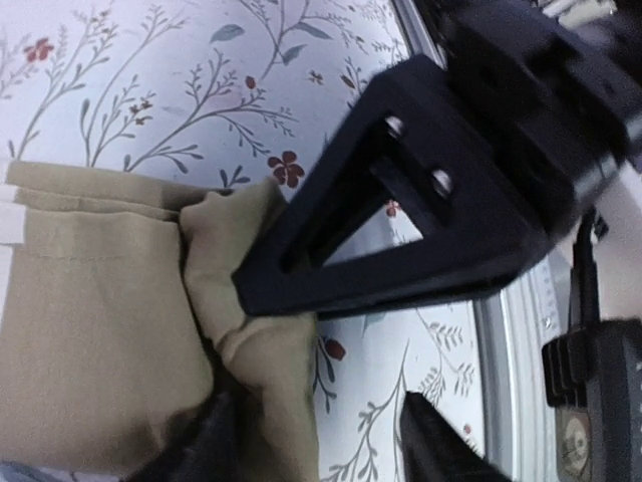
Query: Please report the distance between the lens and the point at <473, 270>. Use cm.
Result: 7.1
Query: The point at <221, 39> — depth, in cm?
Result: 14.8
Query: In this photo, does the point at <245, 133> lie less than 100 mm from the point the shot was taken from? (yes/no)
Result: No
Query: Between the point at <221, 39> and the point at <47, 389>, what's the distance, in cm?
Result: 16.5
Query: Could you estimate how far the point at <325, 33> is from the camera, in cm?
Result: 20.1
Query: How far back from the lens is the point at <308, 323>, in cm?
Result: 10.1
